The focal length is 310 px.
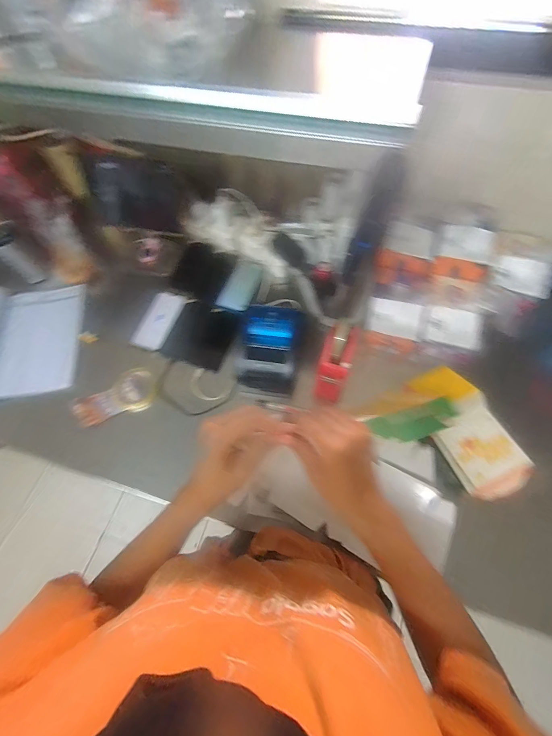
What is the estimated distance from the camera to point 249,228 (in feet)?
2.71

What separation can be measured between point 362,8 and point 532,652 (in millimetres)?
1930

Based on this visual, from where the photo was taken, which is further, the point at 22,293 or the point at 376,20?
the point at 22,293

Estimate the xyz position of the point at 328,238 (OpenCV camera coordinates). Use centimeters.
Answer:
(13.1, -32.6, 78.5)

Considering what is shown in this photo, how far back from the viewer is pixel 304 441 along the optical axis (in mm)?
312

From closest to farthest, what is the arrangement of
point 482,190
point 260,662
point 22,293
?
point 260,662 < point 482,190 < point 22,293

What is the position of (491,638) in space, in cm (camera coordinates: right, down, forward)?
(84.9, 106.5, 123.3)

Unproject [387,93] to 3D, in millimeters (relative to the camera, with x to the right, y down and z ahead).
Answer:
(234, -573, 654)

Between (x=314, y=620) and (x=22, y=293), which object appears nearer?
(x=314, y=620)

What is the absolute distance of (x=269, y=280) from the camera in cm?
80.1

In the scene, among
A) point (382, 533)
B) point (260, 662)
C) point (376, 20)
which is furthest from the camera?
point (376, 20)

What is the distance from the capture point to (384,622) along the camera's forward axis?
29.1cm

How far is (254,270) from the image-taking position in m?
0.81

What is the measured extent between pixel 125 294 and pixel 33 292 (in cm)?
23.3

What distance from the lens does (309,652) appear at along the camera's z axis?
22.7cm

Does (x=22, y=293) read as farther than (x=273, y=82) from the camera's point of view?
Yes

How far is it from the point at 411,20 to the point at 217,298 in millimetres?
638

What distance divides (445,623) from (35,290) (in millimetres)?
1057

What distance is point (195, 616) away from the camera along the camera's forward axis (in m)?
0.24

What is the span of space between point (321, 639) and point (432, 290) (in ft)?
2.27

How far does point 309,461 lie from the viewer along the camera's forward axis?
0.31 metres

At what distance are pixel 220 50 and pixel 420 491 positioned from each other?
76.5cm

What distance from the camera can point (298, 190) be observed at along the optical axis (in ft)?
3.19
